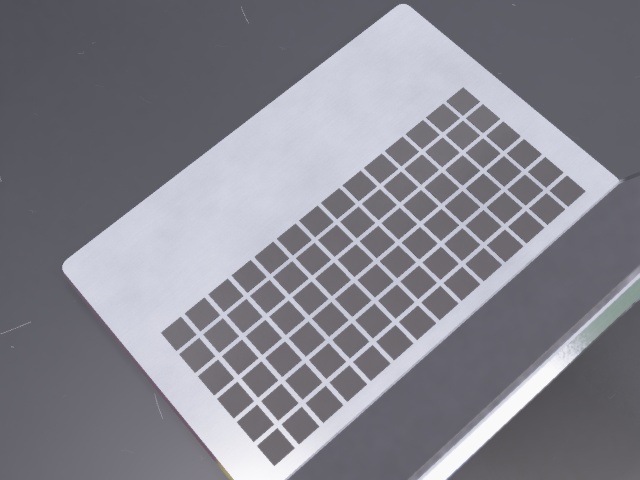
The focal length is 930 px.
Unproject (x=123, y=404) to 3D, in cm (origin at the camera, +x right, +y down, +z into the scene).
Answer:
(-12.2, 10.2, 57.8)

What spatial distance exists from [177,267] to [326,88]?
16.4 centimetres

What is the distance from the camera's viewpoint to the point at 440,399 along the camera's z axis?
441 mm

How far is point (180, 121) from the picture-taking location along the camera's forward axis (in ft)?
2.173

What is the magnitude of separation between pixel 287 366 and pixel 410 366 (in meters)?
0.074

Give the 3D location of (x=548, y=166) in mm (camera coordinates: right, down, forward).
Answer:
(149, -48, 610)

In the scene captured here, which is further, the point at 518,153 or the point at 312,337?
the point at 518,153

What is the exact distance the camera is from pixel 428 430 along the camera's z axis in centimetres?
40.9

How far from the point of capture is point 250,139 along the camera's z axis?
25.10 inches

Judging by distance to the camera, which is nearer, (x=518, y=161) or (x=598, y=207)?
(x=598, y=207)

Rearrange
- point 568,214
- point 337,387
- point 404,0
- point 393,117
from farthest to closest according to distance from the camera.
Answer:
1. point 404,0
2. point 393,117
3. point 568,214
4. point 337,387

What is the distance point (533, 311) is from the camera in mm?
461

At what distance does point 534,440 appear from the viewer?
1.802 ft

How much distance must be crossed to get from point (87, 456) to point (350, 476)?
20.3 cm

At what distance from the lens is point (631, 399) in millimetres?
555

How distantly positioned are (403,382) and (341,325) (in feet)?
0.199

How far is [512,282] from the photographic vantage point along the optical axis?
1.841 feet

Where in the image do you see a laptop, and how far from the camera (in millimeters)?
[368, 267], 591 millimeters
